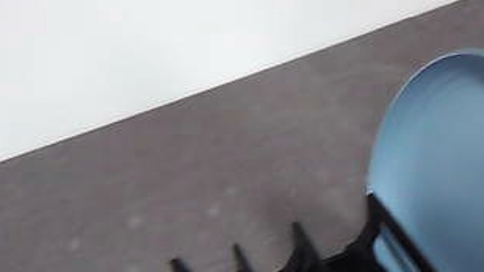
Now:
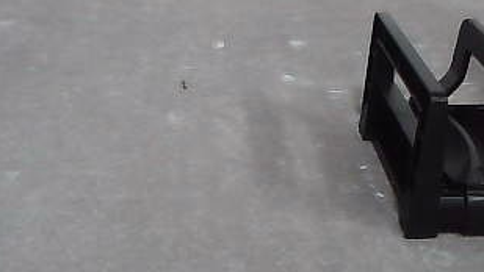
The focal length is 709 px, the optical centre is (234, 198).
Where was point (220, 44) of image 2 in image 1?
[75, 244]
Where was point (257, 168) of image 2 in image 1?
out of view
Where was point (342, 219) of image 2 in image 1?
out of view
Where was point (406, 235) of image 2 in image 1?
out of view
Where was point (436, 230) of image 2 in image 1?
out of view
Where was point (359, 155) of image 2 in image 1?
out of view
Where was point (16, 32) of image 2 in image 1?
out of view
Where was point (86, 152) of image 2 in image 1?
out of view
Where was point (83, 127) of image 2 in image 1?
out of view
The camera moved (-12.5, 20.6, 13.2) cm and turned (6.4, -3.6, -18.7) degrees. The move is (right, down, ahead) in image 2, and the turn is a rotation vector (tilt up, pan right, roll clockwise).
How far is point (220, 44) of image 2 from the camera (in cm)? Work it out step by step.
Match in image 1: (75, 244)
Lens distortion: small
Corrected for the turn = (75, 244) rotated by (-6.4, 3.6, 18.7) degrees = (100, 276)
Parallax in y = 276 − 44 = 232 px
Pixels from centre = 276 − 198 = 78 px
Depth = (focal length × move down − pixels from centre × move ahead) ÷ parallax = (709 × 20.6 − 78 × 13.2) ÷ 232 = (14605.4 − 1029.6) ÷ 232 = 13575.8 ÷ 232 = 58.5 cm
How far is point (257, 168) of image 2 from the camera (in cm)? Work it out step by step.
Match in image 1: out of view, so can't triangulate
Estimated depth ≈ 41.7 cm
